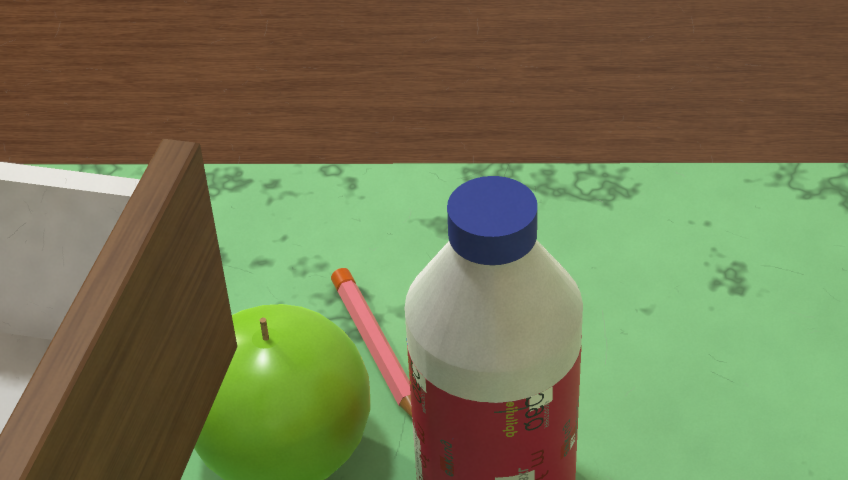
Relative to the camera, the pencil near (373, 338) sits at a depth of 0.661 metres.
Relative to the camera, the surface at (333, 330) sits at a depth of 0.595 metres.
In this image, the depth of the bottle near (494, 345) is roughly 0.509 metres.
